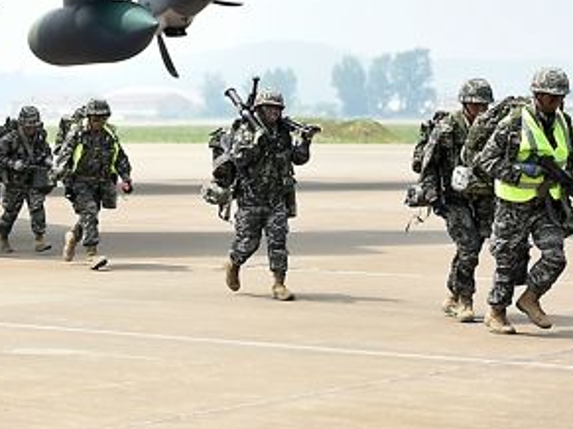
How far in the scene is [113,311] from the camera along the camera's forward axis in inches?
552

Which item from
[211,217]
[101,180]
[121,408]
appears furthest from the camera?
[211,217]

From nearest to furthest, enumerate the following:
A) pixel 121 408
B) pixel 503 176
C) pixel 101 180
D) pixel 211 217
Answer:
1. pixel 121 408
2. pixel 503 176
3. pixel 101 180
4. pixel 211 217

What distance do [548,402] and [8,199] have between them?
10.6 meters

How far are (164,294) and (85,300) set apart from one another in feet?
2.57

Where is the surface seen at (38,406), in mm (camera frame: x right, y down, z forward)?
(-1279, 993, 9613)

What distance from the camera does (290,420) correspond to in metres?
9.25

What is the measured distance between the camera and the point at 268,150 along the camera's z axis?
1463cm

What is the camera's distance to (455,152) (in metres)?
13.9

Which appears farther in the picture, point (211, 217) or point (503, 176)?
point (211, 217)

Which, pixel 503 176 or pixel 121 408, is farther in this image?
pixel 503 176

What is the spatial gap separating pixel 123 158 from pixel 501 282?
5739mm

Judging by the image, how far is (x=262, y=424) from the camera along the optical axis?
30.0ft

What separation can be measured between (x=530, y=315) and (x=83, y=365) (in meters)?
3.44

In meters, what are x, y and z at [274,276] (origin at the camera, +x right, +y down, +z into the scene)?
(-0.10, 0.49, 14.92)

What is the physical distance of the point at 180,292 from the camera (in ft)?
50.9

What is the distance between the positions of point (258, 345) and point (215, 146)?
3361mm

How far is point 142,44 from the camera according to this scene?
98.9ft

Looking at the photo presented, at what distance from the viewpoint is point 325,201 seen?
28.6m

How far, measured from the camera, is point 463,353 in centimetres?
1181

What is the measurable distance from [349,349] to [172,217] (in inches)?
526

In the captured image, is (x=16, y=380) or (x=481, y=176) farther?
(x=481, y=176)

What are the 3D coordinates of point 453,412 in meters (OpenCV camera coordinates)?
(0.84, 0.99, 9.54)
